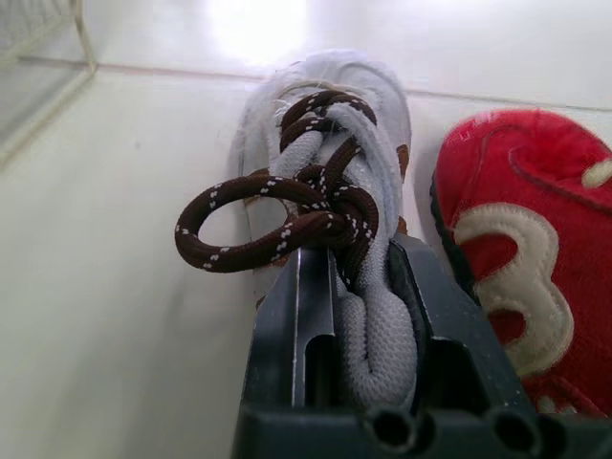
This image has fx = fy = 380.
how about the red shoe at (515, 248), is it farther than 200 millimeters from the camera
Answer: no
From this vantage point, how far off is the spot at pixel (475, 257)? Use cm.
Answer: 12.4 centimeters
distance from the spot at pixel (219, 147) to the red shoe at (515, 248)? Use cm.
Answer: 12.5 centimeters
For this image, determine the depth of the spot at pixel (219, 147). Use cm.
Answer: 16.8 centimeters
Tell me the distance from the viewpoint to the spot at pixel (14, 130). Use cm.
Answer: 16.8 centimeters
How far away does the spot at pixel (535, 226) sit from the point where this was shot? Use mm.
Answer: 117 millimeters
